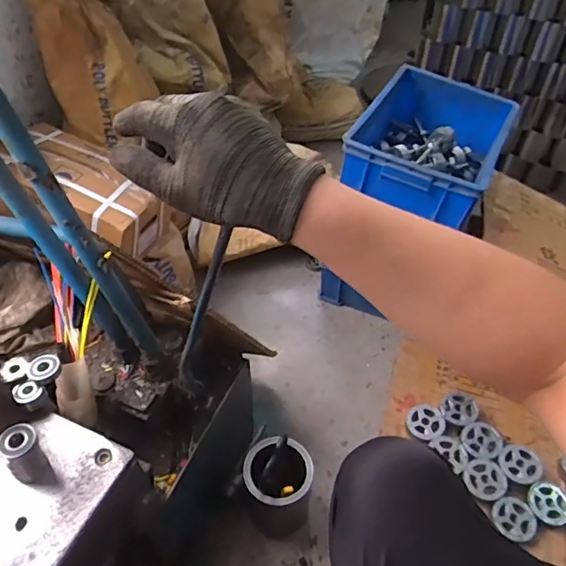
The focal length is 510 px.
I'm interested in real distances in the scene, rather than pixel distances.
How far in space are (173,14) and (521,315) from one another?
1304 millimetres

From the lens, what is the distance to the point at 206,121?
352mm

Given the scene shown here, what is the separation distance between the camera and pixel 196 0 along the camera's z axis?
138.0 cm

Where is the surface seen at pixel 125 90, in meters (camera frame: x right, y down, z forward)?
(-0.374, -0.457, 1.210)

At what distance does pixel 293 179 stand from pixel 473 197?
74.4cm

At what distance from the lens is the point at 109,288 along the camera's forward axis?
64.4 centimetres

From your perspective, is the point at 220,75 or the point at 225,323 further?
the point at 220,75

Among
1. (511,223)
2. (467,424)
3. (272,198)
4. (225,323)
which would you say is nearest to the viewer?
(272,198)

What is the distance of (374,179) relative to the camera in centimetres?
108.1

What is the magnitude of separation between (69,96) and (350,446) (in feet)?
3.466

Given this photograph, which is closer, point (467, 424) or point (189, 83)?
point (467, 424)

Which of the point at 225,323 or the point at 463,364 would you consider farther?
the point at 225,323

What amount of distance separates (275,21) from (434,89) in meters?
0.570

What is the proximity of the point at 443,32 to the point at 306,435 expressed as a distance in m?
1.273

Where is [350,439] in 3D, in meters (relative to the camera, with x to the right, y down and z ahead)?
(0.145, 0.336, 1.076)

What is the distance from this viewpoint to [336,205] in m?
0.371

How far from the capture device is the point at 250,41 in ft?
5.171

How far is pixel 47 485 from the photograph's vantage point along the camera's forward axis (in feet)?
1.879

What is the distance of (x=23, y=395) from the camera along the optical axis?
60.8cm

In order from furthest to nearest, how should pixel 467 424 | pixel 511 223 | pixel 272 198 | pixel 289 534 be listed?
pixel 511 223 → pixel 467 424 → pixel 289 534 → pixel 272 198

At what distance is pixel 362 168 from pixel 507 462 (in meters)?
0.665

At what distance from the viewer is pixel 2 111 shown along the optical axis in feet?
1.548

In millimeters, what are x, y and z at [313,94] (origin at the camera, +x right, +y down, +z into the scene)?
(112, -704, 1921)
